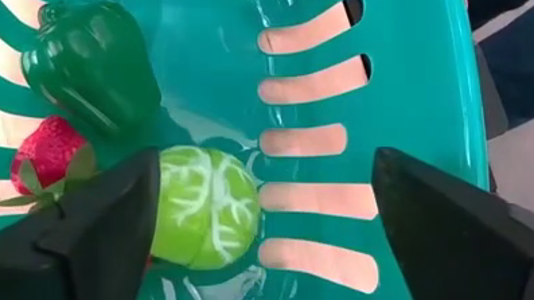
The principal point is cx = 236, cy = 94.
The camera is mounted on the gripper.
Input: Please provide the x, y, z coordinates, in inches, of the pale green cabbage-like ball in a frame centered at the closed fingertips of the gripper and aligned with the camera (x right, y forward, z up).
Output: -0.8, 1.5, -1.0
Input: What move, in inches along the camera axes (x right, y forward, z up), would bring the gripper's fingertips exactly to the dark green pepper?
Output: -2.6, 2.3, 1.1
